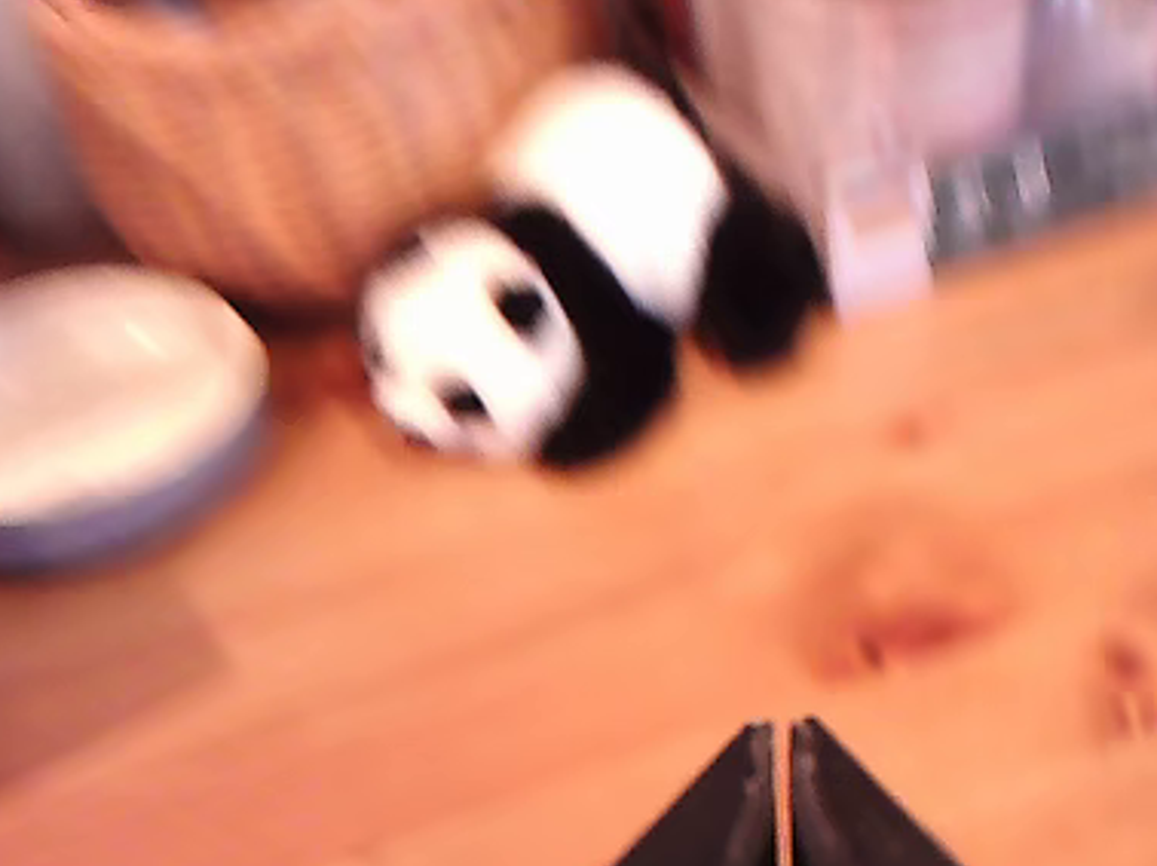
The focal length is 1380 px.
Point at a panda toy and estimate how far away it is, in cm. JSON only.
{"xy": [524, 322], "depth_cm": 44.7}
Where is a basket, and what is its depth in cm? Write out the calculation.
Position in the image: (295, 35)
Endpoints: (32, 10), (595, 10)
Apparent size = 595 - 32 = 563 px
Actual size ≈ 19.6 cm
Distance from the camera = focal length * actual size / apparent size = 1380 * 19.6 / 563 = 48.0 cm
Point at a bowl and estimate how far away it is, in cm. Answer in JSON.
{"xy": [71, 414], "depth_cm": 46.3}
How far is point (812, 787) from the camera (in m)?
0.114
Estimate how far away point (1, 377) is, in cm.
47.8
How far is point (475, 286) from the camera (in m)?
0.442
